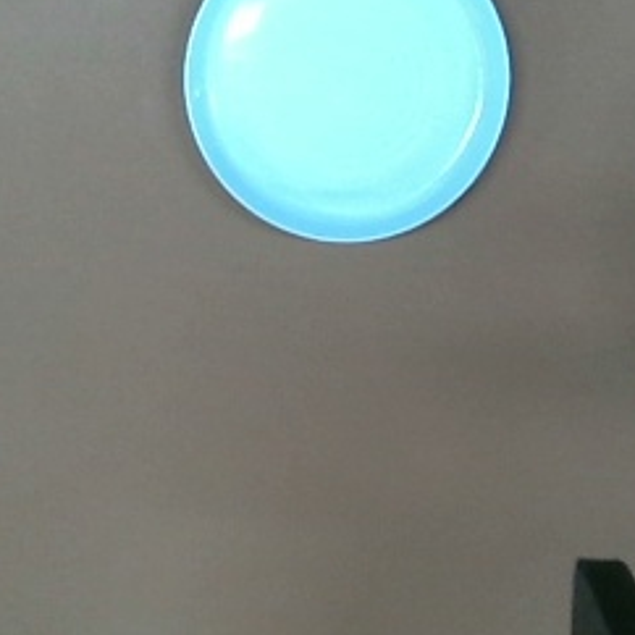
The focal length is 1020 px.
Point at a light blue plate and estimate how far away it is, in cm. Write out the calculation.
Pixel: (347, 48)
Edge pixels: (184, 78), (507, 78)
Size in the image = 507 - 184 = 323 px
Physical size ≈ 18.5 cm
Distance from the camera = focal length · physical size / size in the image = 1020 · 18.5 / 323 = 58.4 cm
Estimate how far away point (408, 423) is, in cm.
63.3
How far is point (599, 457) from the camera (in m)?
0.635
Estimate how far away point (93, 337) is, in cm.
62.7
